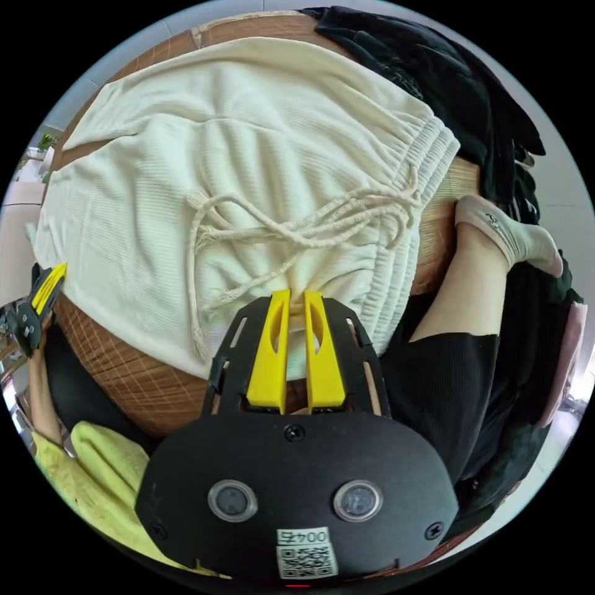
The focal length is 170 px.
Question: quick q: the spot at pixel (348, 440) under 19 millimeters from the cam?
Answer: No.

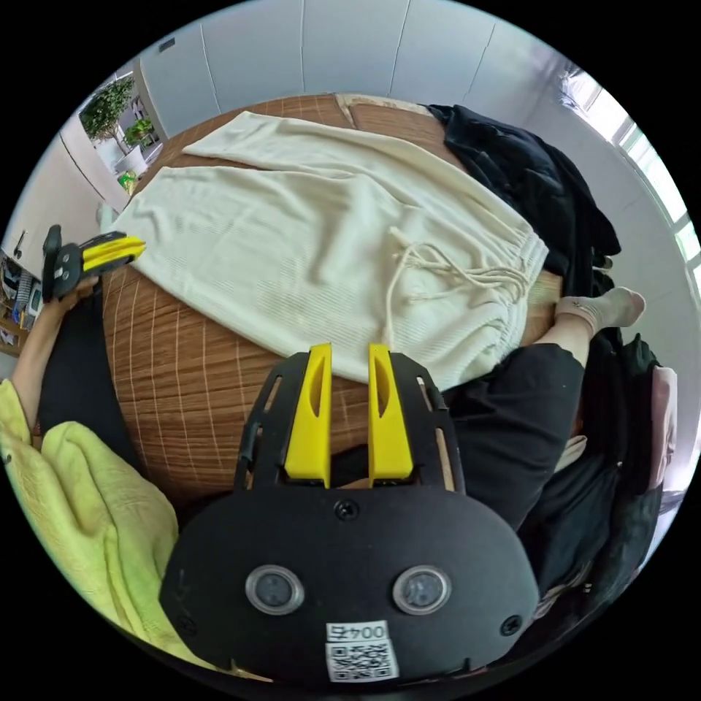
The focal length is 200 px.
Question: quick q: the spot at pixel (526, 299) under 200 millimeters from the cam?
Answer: No.

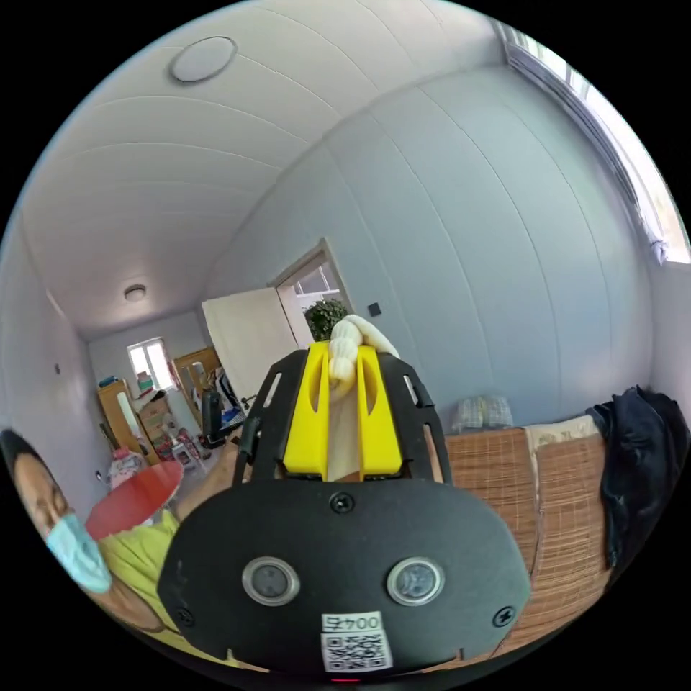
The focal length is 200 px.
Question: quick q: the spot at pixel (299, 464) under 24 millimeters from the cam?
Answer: No.

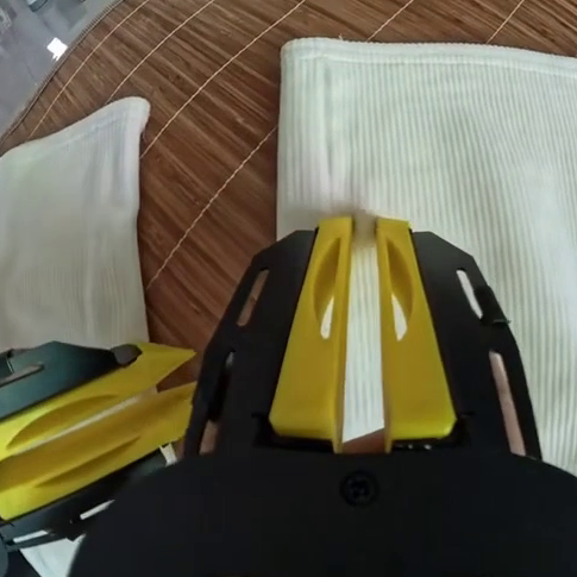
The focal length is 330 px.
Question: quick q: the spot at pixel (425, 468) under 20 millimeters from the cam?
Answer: No.

